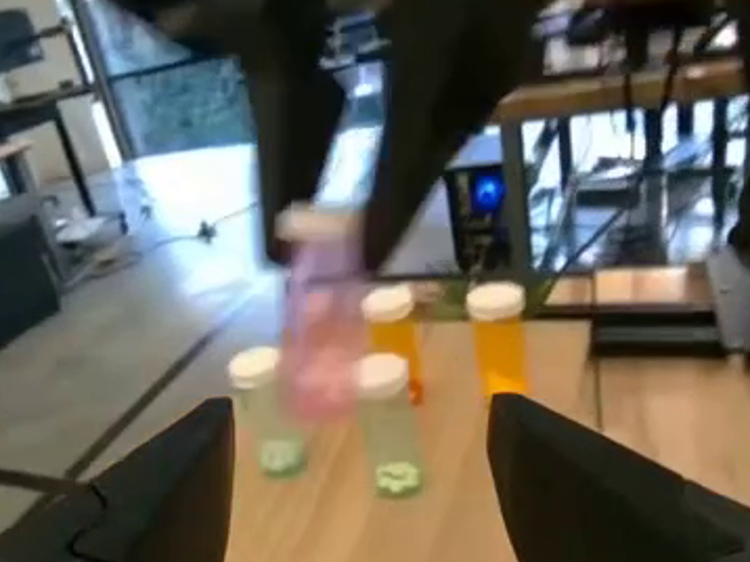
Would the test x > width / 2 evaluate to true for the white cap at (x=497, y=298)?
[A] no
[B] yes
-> B
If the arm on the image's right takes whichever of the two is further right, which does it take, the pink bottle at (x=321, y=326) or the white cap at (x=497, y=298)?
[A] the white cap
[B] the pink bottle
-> A
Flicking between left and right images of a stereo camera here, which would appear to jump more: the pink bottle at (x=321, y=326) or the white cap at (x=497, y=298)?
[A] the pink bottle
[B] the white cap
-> A
